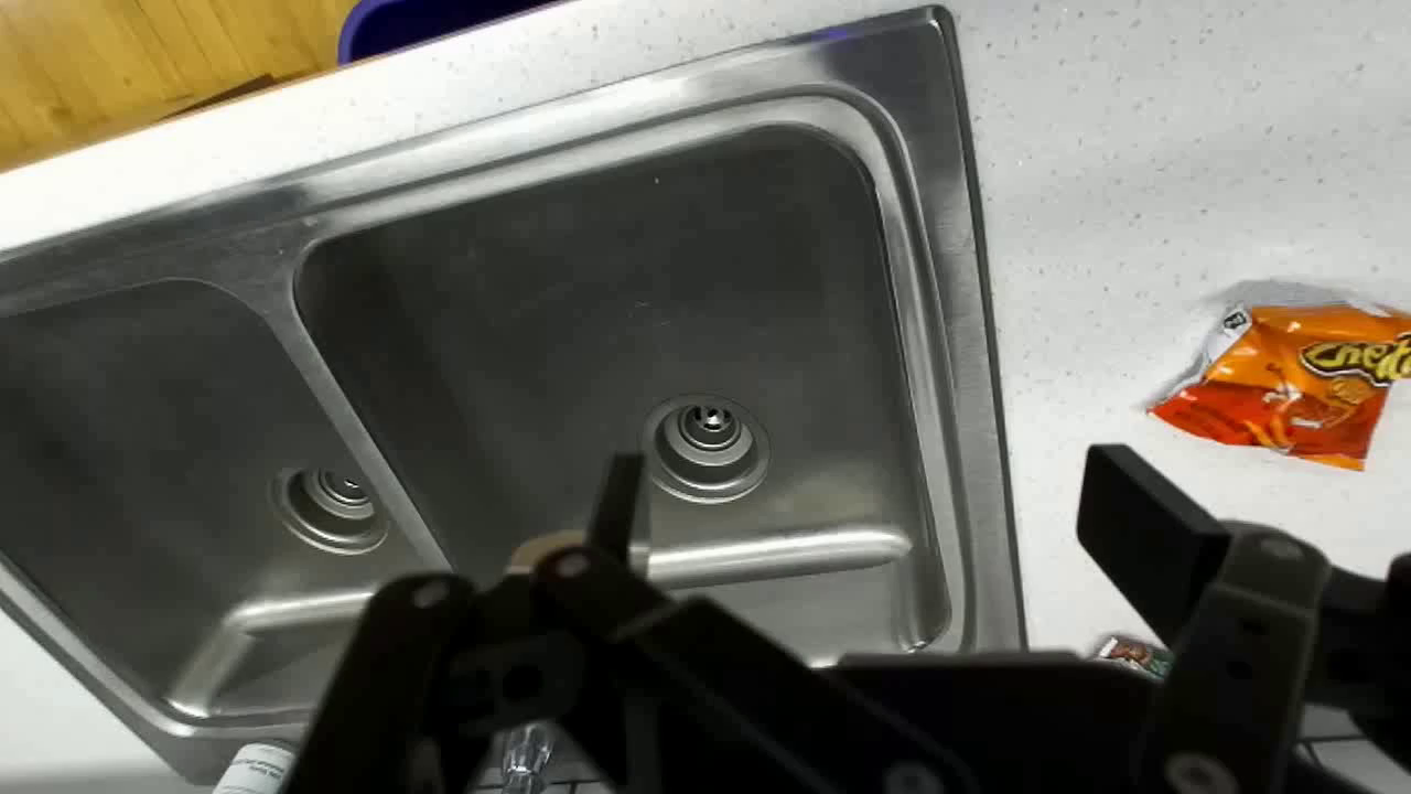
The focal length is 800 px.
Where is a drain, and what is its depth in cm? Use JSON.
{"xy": [325, 508], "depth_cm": 80.8}
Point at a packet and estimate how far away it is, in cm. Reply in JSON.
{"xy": [1301, 367], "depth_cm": 41.5}
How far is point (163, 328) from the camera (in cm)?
67.1
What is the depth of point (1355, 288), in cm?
41.5
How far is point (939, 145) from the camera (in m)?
0.395
